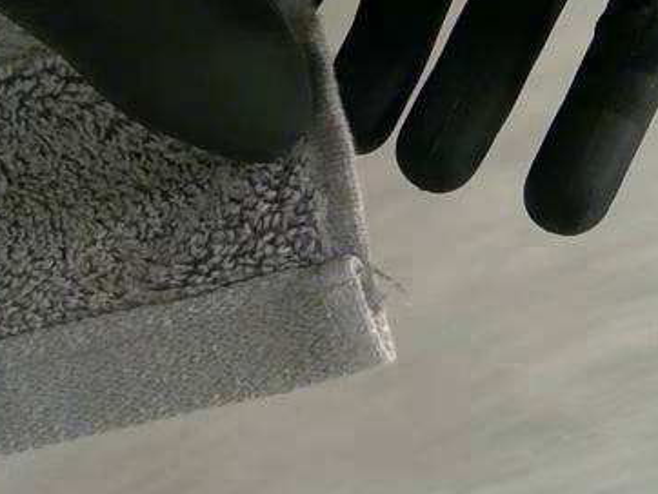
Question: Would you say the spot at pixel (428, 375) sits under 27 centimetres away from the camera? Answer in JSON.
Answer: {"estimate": false}

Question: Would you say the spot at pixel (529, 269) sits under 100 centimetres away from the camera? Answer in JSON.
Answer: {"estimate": true}

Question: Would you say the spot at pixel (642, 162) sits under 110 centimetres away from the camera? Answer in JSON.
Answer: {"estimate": true}

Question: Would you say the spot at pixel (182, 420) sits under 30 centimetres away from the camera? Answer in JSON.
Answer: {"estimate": false}

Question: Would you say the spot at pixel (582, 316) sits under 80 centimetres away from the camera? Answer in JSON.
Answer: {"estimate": true}

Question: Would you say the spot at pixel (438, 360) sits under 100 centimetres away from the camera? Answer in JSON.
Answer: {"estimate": true}

